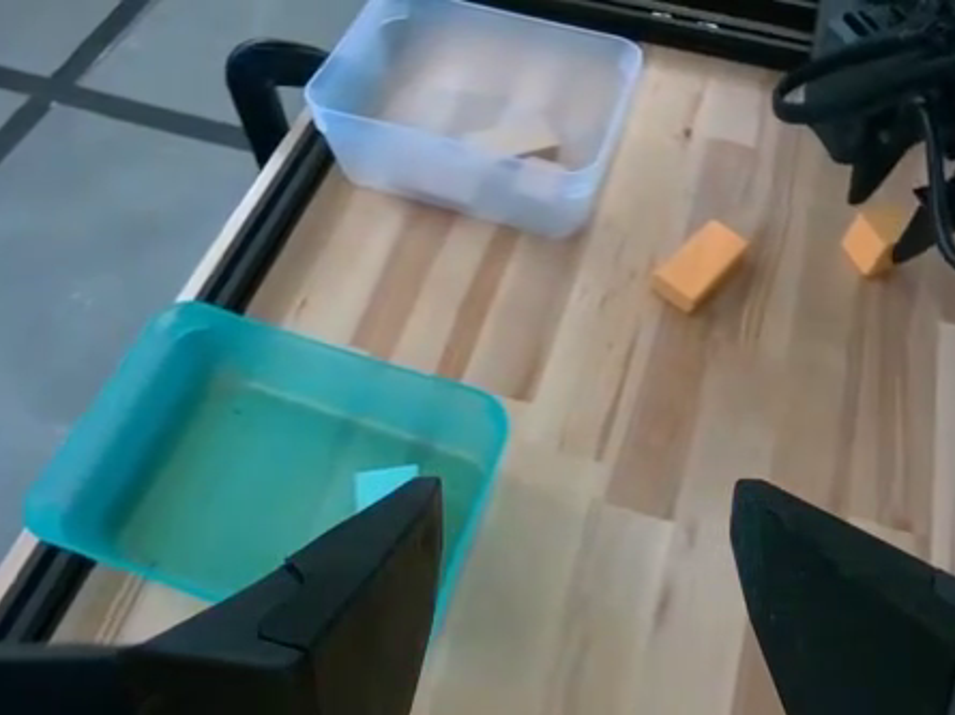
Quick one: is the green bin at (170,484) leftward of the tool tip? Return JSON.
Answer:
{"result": true}
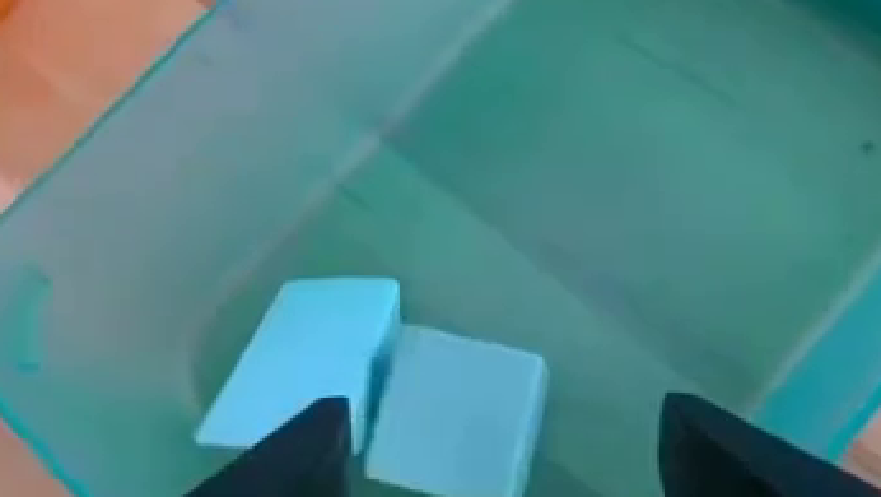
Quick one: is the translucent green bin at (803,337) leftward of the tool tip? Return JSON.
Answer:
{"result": false}
